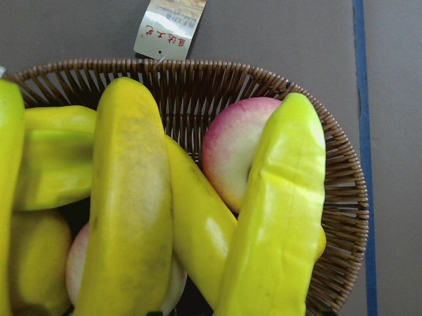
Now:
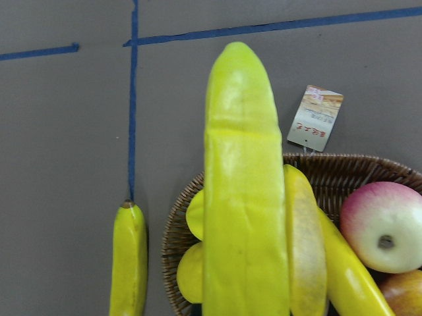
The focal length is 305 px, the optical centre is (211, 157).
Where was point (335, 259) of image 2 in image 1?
[190, 204]
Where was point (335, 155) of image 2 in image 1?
[193, 63]
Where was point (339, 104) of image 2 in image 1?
[203, 3]
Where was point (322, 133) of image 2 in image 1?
[181, 42]
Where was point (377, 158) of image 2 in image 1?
[248, 67]
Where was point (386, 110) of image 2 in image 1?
[260, 16]
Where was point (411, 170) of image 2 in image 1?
[289, 83]
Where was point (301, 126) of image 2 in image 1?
[151, 30]
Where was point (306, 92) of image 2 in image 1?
out of view
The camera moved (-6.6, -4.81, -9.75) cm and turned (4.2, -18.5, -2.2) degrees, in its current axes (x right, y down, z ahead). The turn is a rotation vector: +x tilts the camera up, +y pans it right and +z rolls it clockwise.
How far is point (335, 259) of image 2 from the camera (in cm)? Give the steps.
Same point in image 1: (190, 204)
Lens distortion: small
With the camera's turn undone = (190, 204) rotated by (-4.2, 18.5, 2.2) degrees = (288, 230)
Shift in x = 288 - 335 = -47 px
Pixels from centre = 288 - 211 = 77 px
Depth = (focal length · move right - pixels from centre · move ahead) / shift = (305 · (-6.6) - 77 · (-9.75)) / (-47) = (-2013 - (-750.75)) / (-47) = -1262.25 / (-47) = 26.9 cm
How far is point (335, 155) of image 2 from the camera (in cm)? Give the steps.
Same point in image 1: (193, 63)
Lens distortion: small
With the camera's turn undone = (193, 63) rotated by (-4.2, 18.5, 2.2) degrees = (296, 86)
Shift in y = 86 - 155 = -69 px
Pixels from centre = 86 - 157 = -71 px
Depth = (focal length · move down - pixels from centre · move ahead) / shift = (305 · (-4.81) - (-71) · (-9.75)) / (-69) = (-1467.05 - 692.25) / (-69) = -2159.3 / (-69) = 31.3 cm
